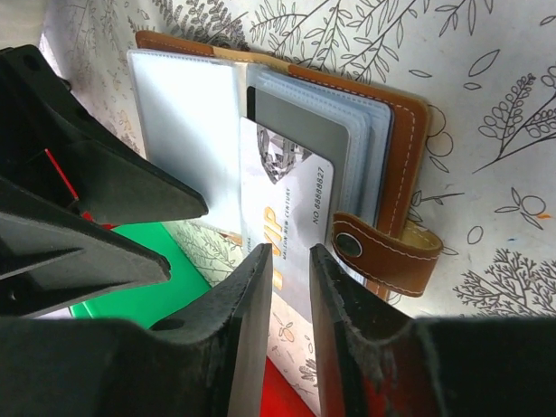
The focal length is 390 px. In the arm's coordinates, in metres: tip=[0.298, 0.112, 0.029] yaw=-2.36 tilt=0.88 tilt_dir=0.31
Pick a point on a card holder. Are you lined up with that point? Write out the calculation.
Card holder: pixel (391, 251)
Spot straight below the gripper: (314, 238)
Error right in the image ≈ 0.038 m
Error up in the image ≈ 0.017 m, after correcting for the viewing angle (in raw pixels, the point is below the landing spot)
Image right, in the arm's axes = (cos(yaw), sin(yaw)) = (cos(-2.36), sin(-2.36)) = (-0.710, -0.704)
Image up, in the arm's axes = (-sin(yaw), cos(yaw)) = (0.704, -0.710)
Move = error right × image right + error up × image up = 0.038 × (-0.710, -0.704) + 0.017 × (0.704, -0.710) = (-0.015, -0.039) m
Goal = tip + move = (0.298, 0.112) + (-0.015, -0.039) = (0.283, 0.073) m
Distance to move = √((-0.015)² + (-0.039)²) = 0.042 m
Lined up (within 0.02 m)? 0.042 ≥ 0.02, so no
